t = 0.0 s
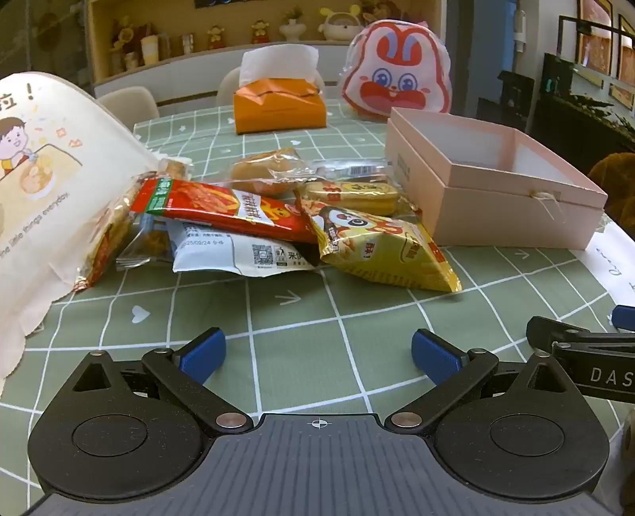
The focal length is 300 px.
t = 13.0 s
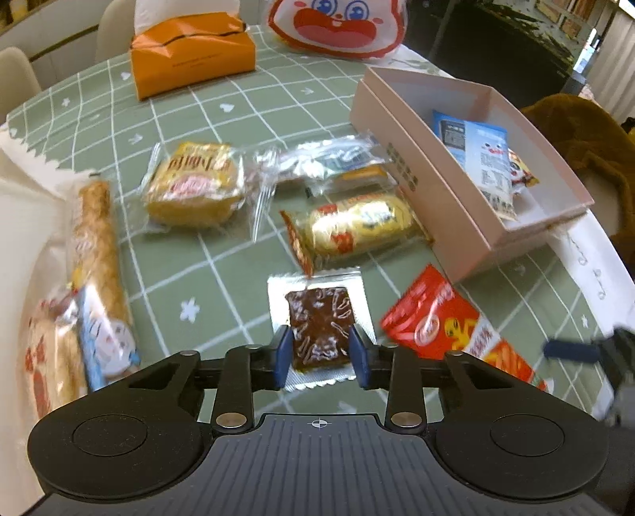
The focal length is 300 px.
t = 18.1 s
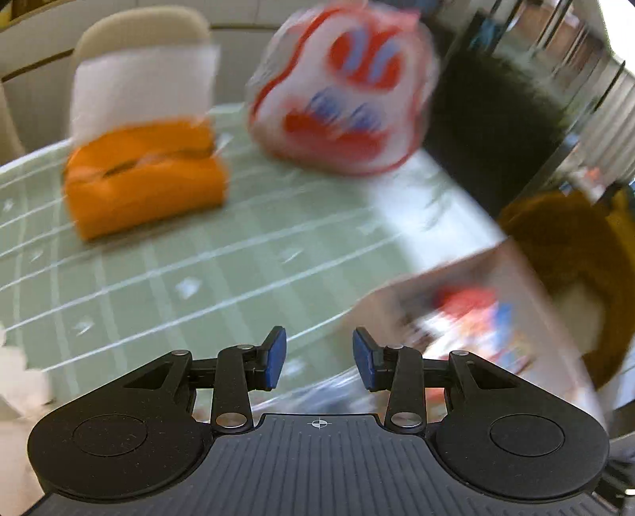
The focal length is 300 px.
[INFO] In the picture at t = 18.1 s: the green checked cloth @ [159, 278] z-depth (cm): 22.3
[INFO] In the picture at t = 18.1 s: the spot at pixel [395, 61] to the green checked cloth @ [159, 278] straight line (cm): 31.3
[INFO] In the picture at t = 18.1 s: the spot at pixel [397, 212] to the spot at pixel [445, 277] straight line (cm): 12.1
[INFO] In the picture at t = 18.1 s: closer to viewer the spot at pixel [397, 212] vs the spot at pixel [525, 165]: spot at pixel [397, 212]
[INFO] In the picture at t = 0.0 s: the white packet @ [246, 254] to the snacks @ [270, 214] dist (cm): 4.2
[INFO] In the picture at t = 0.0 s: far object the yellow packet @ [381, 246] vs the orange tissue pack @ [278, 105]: orange tissue pack
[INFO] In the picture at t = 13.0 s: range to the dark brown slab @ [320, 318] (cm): 15.8
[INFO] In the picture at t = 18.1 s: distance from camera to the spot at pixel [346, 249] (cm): 29.5
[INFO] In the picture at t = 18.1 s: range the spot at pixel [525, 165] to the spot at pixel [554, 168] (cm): 21.0
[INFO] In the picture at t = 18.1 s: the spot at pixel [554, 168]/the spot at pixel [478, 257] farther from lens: spot at pixel [554, 168]
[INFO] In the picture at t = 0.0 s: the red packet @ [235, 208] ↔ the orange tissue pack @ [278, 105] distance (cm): 33.0
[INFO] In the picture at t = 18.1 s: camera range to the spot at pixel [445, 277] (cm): 25.8
